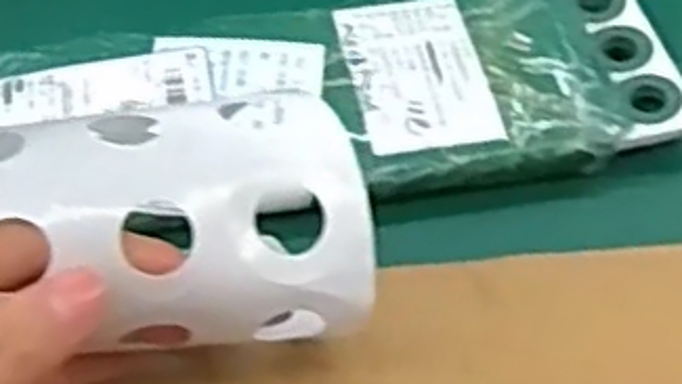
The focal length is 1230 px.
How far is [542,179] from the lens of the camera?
22.51 inches

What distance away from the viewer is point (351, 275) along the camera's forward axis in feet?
1.01

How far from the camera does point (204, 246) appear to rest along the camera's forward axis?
0.958 feet

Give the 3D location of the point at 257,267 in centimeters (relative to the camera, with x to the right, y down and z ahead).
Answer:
(-2.0, 1.8, 29.7)

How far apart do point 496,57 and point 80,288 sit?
0.35 metres

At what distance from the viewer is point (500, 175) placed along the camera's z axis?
1.848 ft

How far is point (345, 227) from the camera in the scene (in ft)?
1.01

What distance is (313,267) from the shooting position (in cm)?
30.4

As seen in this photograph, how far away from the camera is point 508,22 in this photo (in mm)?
604

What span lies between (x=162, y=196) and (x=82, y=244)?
0.03 meters

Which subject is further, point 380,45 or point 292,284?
point 380,45

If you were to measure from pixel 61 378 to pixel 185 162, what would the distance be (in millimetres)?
69

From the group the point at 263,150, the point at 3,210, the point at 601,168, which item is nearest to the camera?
the point at 3,210

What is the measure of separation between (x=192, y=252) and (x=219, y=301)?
1.4 cm

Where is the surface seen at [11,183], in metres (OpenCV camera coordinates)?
(-0.077, -0.002, 0.282)

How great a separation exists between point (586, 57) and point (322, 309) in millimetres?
324

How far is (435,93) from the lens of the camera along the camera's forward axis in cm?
57.6

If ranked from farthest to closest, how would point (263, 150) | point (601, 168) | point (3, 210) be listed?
point (601, 168) → point (263, 150) → point (3, 210)

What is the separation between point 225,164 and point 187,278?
0.03 m

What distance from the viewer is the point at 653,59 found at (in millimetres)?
604

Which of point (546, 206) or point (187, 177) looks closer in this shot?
point (187, 177)

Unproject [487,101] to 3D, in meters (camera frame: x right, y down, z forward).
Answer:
(0.066, -0.041, 0.573)

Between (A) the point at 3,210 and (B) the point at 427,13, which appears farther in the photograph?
(B) the point at 427,13
